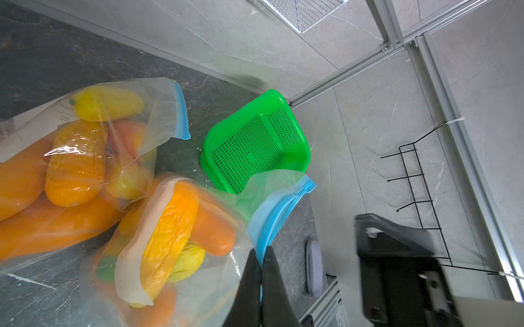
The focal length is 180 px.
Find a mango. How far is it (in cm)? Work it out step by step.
Location: (167, 235)
Edge pixels: (152, 233), (184, 247)
Size in pixels = sqrt((184 - 152)^2 + (247 - 233)^2) = 35 px
Physical size ≈ 3.6 cm
Distance = focal length * physical size / size in pixels = 180 * 3.6 / 35 = 18.5 cm
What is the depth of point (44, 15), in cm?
31.5
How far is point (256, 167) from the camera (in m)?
0.57
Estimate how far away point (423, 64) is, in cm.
57.0
